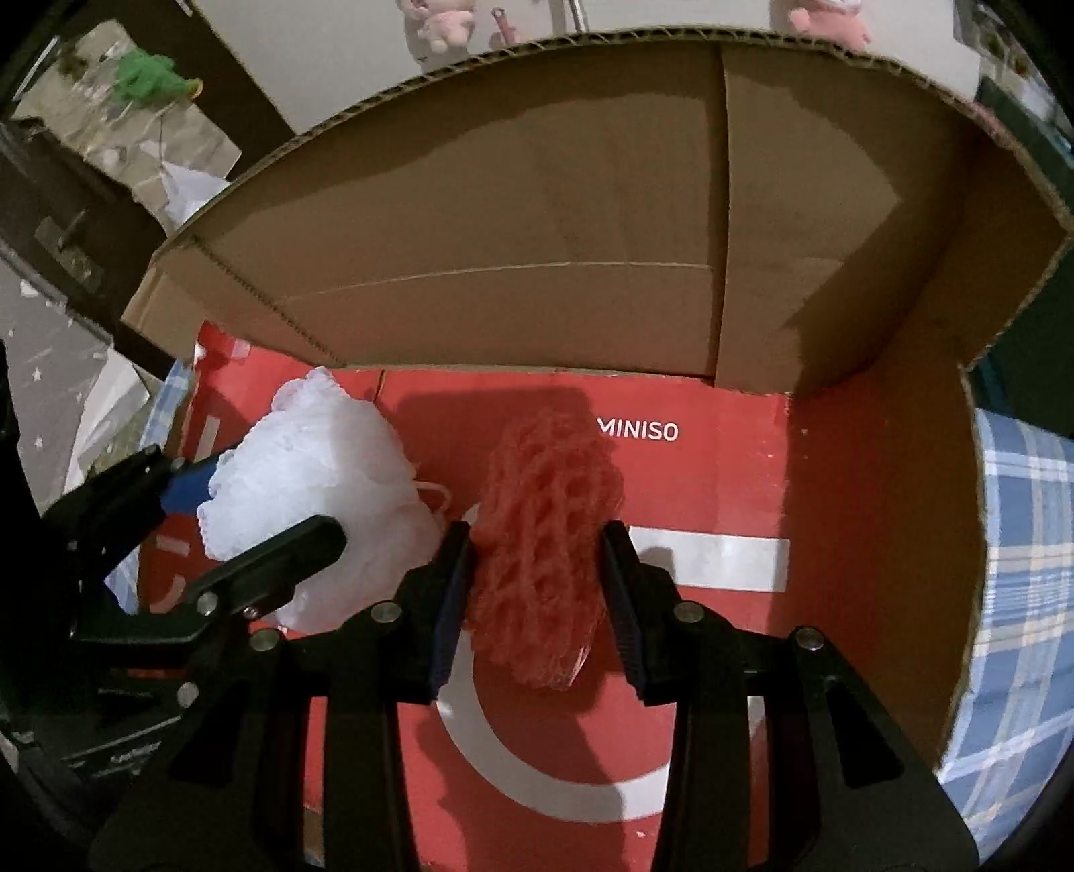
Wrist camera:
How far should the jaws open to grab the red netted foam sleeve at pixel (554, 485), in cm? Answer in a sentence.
The red netted foam sleeve at pixel (554, 485) is roughly 3.6 cm across.
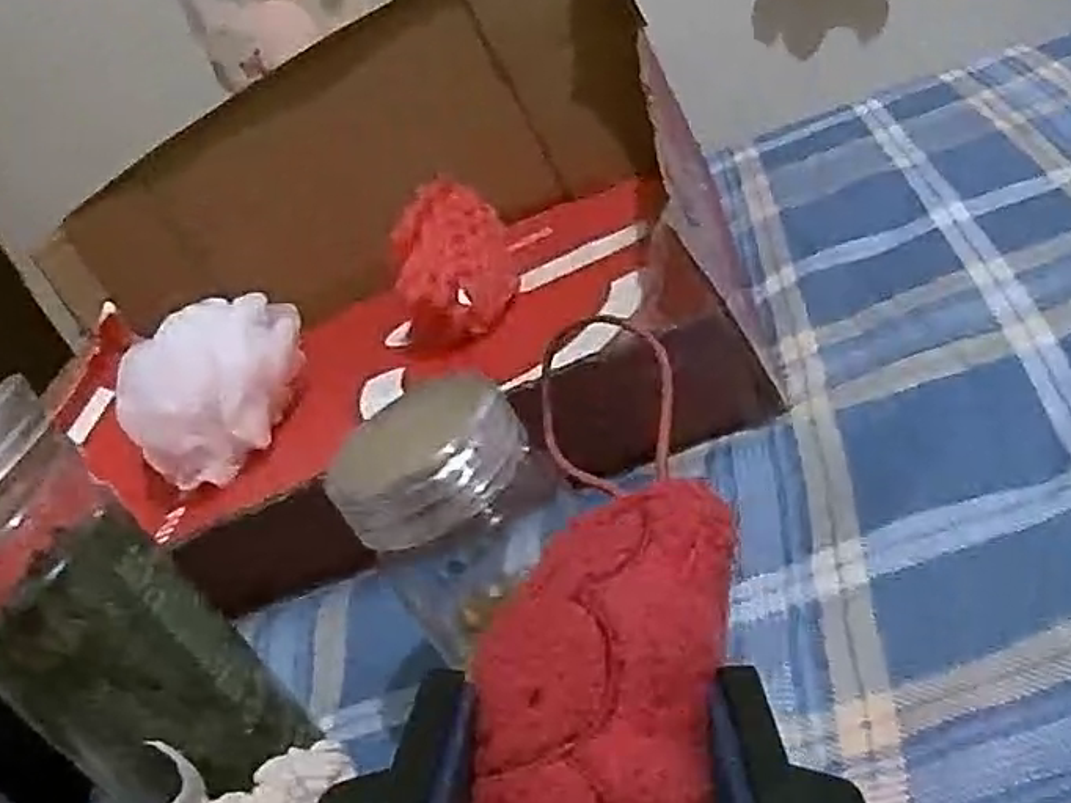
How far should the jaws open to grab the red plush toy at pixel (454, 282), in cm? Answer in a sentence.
The red plush toy at pixel (454, 282) is roughly 5.3 cm across.
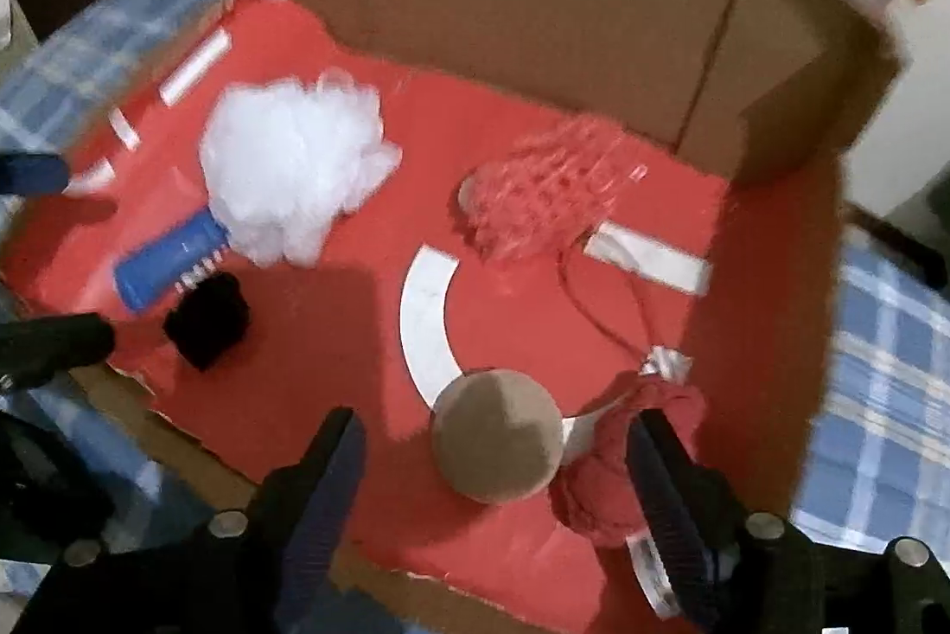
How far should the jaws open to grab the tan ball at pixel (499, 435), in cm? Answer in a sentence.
The tan ball at pixel (499, 435) is roughly 5.3 cm across.
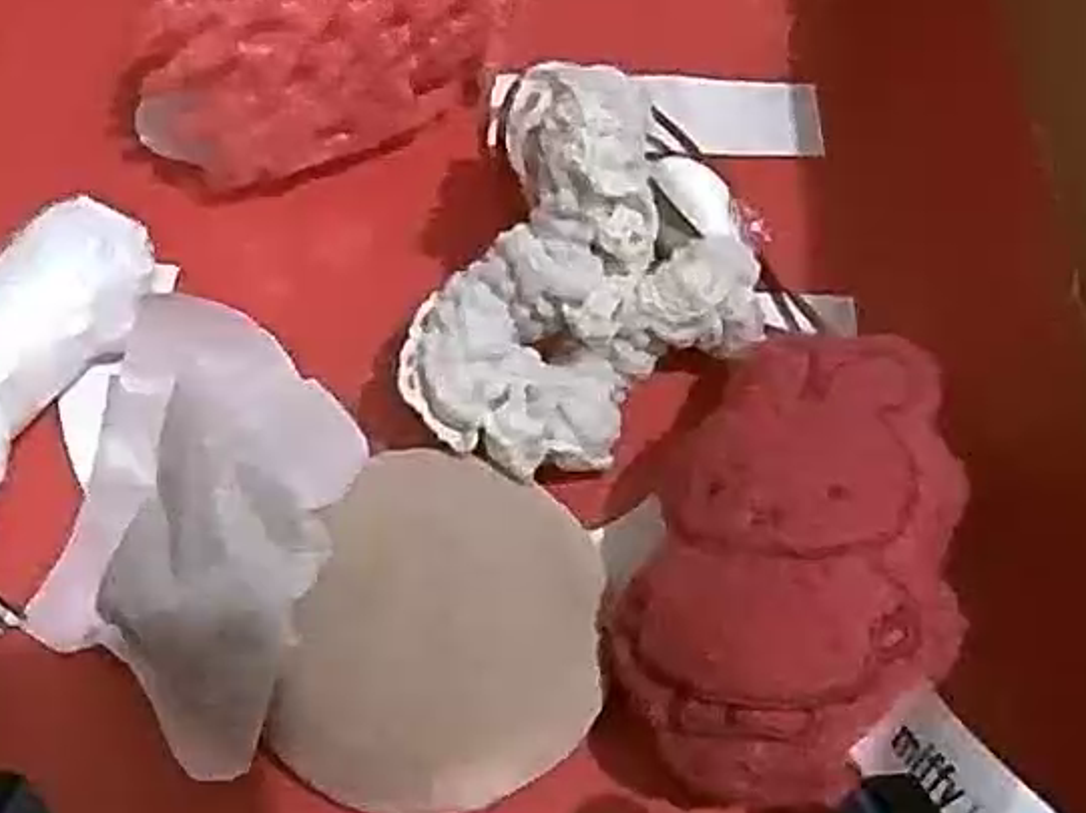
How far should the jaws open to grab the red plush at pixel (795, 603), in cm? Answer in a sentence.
The red plush at pixel (795, 603) is roughly 3.9 cm across.
